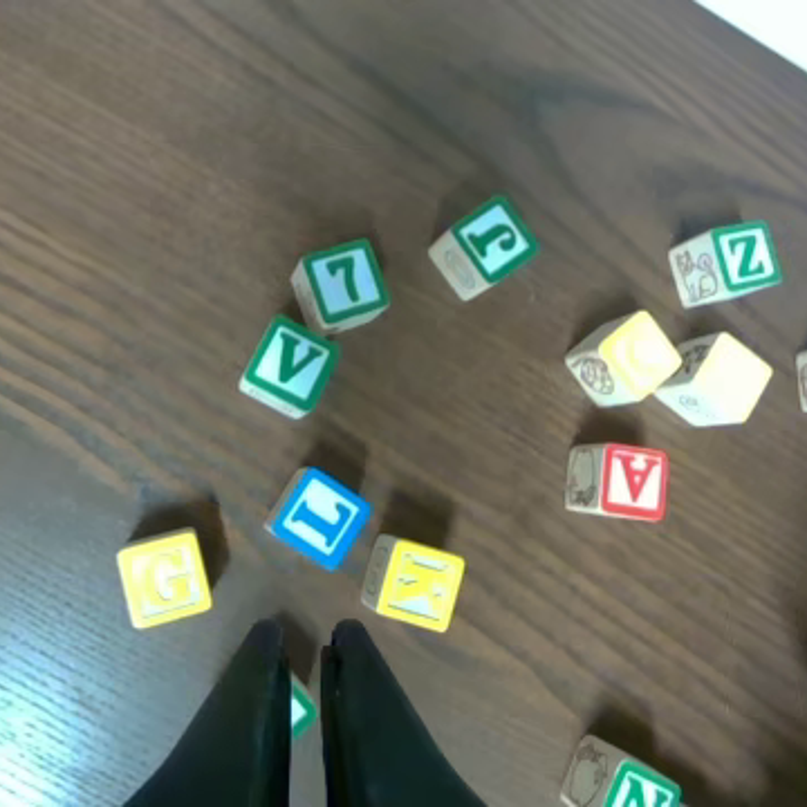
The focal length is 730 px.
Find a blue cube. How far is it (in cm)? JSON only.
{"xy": [321, 516], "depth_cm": 28.4}
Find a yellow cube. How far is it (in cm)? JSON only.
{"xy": [162, 561], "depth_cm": 27.3}
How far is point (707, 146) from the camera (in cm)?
36.2
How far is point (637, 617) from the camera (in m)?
0.33
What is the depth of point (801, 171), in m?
0.37
